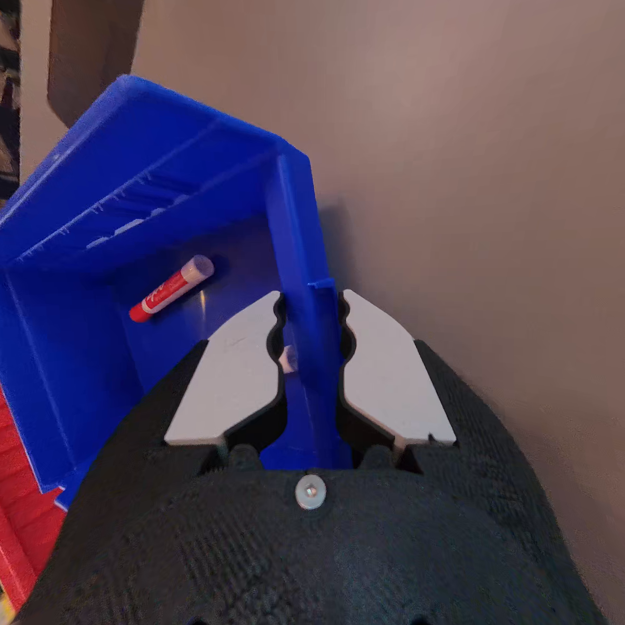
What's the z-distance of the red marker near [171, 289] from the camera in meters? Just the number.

0.207

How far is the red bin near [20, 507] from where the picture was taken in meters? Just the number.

0.307

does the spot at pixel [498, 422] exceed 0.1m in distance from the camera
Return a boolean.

false

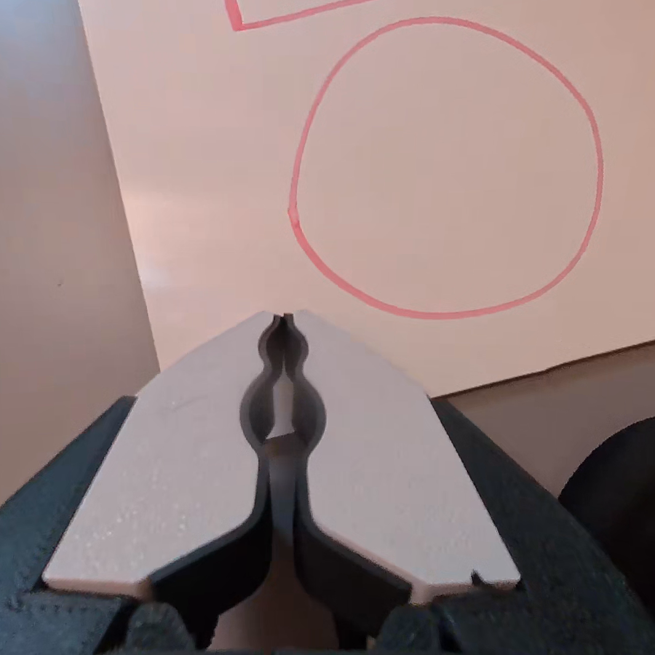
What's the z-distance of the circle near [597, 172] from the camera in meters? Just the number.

0.156

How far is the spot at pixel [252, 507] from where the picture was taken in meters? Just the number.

0.072

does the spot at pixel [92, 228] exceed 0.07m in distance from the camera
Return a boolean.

true

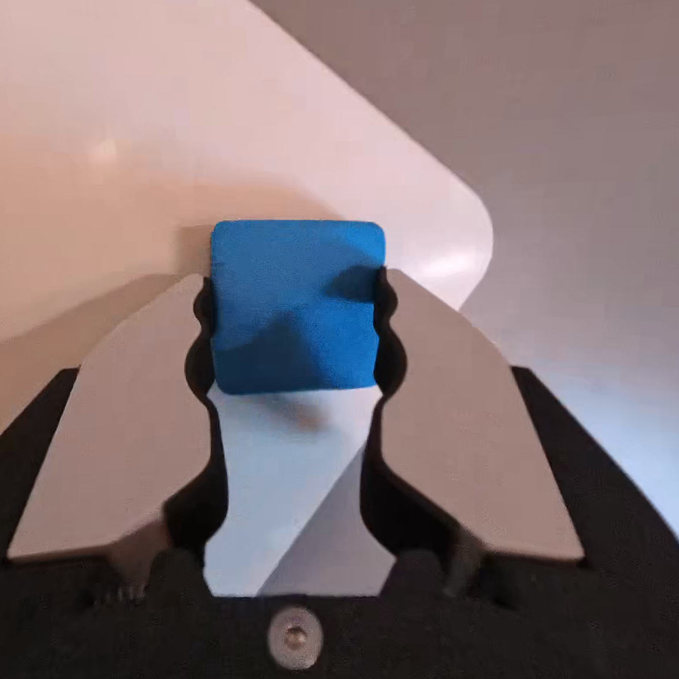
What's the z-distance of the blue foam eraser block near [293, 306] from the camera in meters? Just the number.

0.131

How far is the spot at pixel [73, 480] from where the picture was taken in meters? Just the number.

0.068

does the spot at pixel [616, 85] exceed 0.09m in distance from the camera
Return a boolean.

true

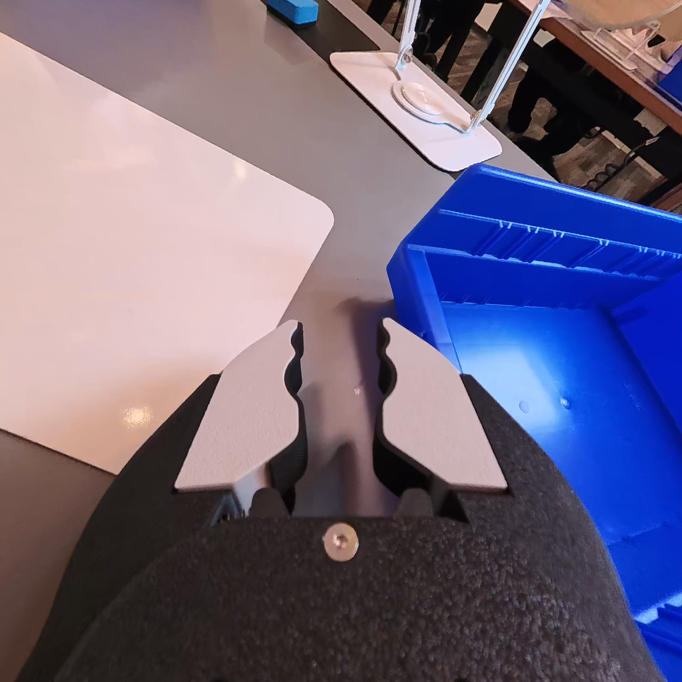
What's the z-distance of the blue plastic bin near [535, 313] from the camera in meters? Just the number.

0.266

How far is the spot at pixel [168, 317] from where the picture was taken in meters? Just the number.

0.166

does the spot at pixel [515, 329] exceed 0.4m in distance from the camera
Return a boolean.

false

